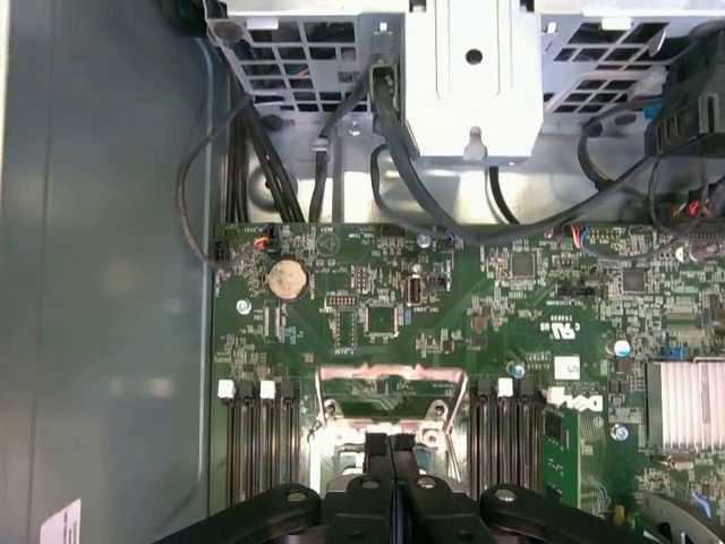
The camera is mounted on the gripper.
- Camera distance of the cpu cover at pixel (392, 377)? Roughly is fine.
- 0.23 metres
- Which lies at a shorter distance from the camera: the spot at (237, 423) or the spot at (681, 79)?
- The spot at (681, 79)
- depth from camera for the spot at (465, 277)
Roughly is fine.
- 0.23 metres
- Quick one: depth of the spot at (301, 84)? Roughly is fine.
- 0.22 metres
